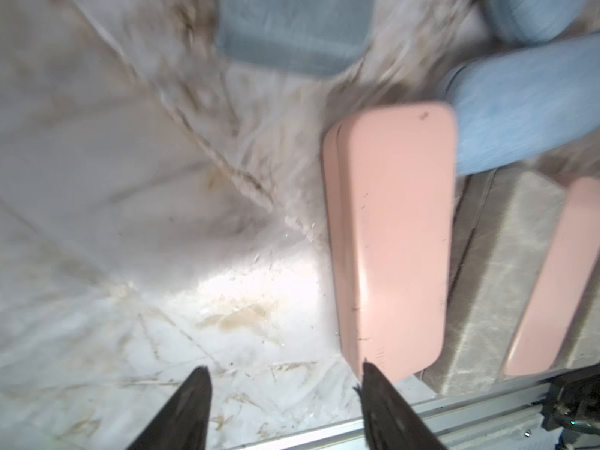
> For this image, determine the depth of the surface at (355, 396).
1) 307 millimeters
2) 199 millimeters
2
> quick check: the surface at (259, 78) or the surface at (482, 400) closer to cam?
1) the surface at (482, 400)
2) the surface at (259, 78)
2
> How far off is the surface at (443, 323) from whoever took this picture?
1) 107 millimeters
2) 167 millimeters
2
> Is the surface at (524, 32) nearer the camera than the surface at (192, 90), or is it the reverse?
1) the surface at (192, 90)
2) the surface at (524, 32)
1
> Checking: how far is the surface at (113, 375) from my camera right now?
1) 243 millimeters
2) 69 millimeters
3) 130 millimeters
3
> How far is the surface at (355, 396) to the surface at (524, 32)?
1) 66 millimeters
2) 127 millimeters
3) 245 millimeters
3
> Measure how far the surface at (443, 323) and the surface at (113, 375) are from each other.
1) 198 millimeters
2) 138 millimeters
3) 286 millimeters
1
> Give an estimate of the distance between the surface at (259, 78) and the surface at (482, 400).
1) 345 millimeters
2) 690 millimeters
1
